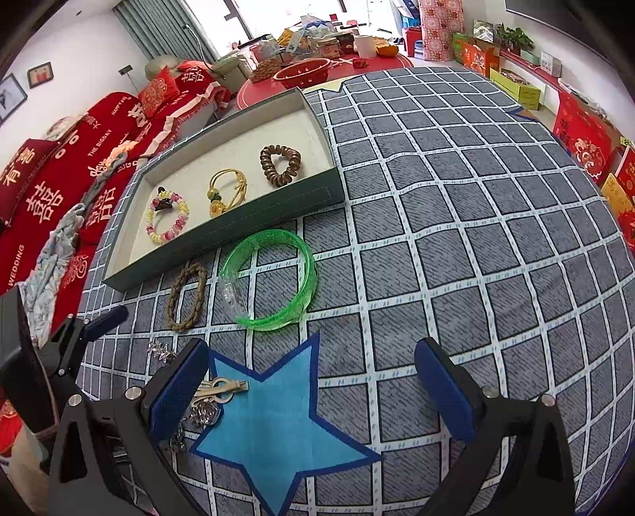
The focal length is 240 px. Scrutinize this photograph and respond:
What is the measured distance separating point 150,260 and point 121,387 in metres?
0.144

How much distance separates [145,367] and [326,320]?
18.0 cm

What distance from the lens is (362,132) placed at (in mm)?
226

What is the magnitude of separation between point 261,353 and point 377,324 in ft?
0.251

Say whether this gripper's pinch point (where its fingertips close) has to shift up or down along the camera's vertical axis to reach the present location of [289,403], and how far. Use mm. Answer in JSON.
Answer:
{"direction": "down", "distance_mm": 44}

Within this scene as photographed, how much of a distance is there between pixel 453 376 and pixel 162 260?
0.242 m

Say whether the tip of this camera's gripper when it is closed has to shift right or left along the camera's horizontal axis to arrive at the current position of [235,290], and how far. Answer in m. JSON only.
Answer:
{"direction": "left", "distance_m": 0.059}

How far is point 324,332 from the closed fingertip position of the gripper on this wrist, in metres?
0.020

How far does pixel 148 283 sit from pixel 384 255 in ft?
0.789

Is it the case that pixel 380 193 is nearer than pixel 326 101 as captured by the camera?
Yes

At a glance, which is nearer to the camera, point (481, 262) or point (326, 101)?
point (481, 262)

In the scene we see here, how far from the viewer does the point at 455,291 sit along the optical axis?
0.426 feet

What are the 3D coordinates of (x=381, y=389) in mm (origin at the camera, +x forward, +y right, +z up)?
(121, 39, -66)

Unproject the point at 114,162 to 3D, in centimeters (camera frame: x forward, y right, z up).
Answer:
(90.5, -106.2, 58.8)

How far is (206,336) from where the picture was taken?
0.567ft

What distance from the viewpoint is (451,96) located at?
22.2cm

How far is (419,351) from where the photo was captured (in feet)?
0.336

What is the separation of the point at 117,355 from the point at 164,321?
3.85 inches

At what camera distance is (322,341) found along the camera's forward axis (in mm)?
146

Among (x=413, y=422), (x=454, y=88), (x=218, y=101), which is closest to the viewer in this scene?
(x=413, y=422)

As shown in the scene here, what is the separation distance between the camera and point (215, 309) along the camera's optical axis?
0.182m

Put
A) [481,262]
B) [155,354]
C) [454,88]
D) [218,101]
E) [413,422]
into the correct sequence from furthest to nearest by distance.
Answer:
[218,101] > [454,88] > [155,354] > [481,262] > [413,422]

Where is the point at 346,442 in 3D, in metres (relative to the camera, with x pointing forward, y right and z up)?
(0.113, 0.020, -0.097)

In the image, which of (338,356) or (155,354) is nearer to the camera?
(338,356)

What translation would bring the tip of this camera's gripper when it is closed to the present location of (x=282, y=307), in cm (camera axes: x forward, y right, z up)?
(3.4, -2.0, 1.2)

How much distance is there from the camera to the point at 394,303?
5.52 inches

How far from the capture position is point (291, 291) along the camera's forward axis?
16.7cm
